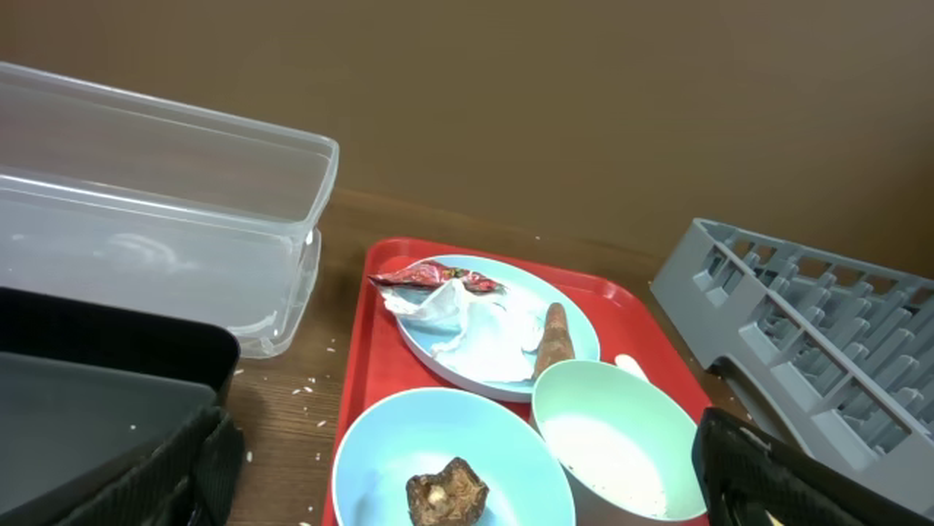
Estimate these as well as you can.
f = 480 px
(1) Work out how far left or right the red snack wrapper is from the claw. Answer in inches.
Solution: Roughly 1.4in left for the red snack wrapper.
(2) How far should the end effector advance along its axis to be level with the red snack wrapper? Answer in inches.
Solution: 11.7in ahead.
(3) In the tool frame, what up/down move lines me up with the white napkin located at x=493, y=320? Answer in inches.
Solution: Move 6.0in down.
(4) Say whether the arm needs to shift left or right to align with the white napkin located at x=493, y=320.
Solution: Easy: right.
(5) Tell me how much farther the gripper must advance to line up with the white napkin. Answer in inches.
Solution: Approx. 11.0in.
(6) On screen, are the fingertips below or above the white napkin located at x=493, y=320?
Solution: In the image, the fingertips are below the white napkin located at x=493, y=320.
